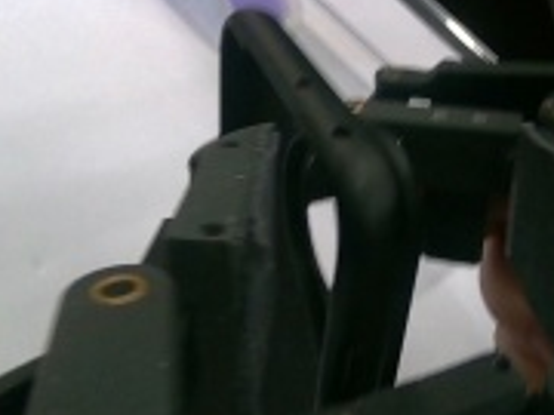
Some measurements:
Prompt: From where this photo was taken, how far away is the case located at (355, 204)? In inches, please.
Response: Around 4.9in

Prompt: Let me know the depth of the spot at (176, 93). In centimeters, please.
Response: Around 36.0cm

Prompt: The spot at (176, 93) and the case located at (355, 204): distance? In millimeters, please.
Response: Around 253mm

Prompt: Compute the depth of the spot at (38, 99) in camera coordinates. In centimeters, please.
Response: Around 31.6cm

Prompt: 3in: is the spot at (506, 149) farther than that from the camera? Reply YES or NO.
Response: YES

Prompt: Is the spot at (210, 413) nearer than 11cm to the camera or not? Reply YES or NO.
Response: YES

